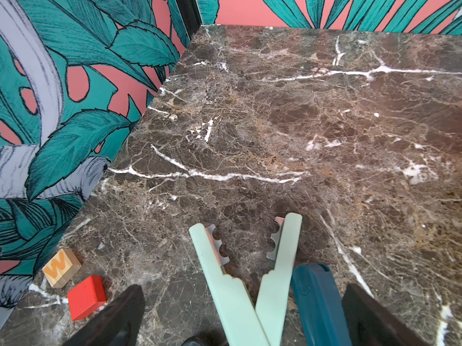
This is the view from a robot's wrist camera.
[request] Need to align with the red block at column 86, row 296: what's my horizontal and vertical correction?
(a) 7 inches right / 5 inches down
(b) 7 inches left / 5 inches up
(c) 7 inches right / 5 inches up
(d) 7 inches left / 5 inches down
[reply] d
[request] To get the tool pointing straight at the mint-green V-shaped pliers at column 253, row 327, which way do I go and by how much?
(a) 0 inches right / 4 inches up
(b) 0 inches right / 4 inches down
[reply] b
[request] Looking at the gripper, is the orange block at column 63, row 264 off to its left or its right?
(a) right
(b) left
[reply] b
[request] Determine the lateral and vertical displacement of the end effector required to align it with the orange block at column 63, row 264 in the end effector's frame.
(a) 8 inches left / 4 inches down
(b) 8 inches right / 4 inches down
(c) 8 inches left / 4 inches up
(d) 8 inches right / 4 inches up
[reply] a
